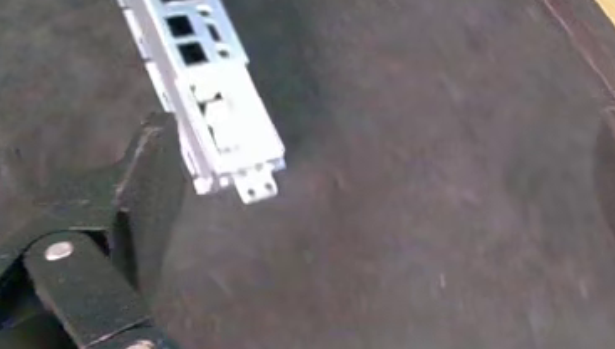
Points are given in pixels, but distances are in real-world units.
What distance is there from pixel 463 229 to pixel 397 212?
0.101 ft

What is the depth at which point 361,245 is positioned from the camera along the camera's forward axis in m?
0.286

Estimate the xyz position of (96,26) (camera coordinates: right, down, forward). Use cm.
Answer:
(-8.2, -5.8, 28.4)

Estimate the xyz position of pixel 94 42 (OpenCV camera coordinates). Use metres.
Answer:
(-0.081, -0.051, 0.280)

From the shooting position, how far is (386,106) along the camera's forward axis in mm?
310

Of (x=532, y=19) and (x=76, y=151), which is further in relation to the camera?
(x=532, y=19)

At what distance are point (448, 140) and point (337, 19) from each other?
0.072 meters

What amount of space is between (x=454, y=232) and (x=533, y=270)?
40 mm

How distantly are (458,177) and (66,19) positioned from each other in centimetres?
17.2

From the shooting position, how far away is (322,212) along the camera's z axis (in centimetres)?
28.4

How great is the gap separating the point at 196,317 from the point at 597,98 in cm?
22.9

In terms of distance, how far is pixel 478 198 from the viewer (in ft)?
1.026

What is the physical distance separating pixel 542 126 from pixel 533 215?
0.151ft

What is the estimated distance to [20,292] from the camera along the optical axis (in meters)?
0.110

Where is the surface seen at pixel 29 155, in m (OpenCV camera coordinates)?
(-0.096, -0.007, 0.257)

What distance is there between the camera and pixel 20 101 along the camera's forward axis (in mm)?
263

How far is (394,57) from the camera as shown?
0.321 metres

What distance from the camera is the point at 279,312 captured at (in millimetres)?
267

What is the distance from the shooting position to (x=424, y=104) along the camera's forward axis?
31.8 centimetres
